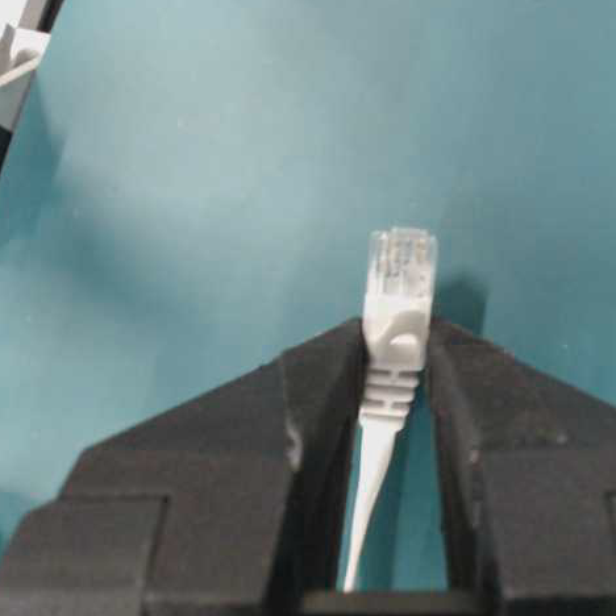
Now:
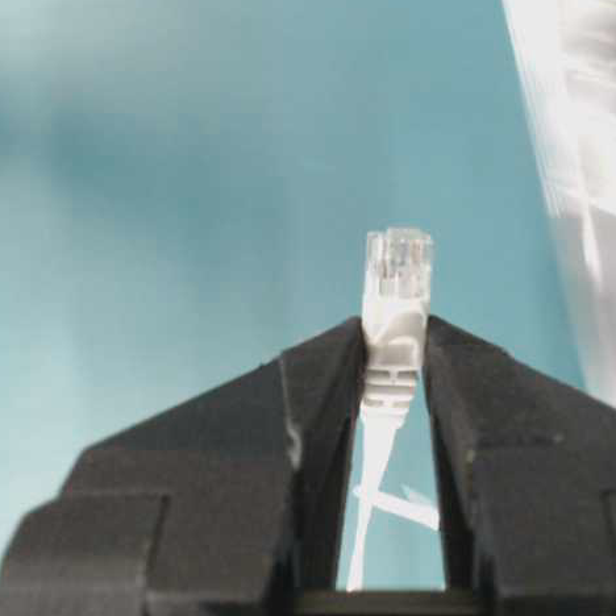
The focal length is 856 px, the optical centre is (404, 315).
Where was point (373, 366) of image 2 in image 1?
moved
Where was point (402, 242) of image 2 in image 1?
moved
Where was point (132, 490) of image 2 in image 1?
on the gripper
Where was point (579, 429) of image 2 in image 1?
on the gripper
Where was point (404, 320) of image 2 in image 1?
moved
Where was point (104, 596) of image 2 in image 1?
on the gripper
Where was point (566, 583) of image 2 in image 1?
on the gripper
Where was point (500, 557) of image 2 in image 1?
on the gripper
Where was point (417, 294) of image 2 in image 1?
moved
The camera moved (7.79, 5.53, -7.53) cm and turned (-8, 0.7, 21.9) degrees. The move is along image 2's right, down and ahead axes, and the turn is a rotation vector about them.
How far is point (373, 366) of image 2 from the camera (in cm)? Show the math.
Match in image 1: it moved, so can't triangulate
Depth ≈ 14.8 cm
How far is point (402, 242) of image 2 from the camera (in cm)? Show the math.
Match in image 1: it moved, so can't triangulate
Depth ≈ 14.5 cm
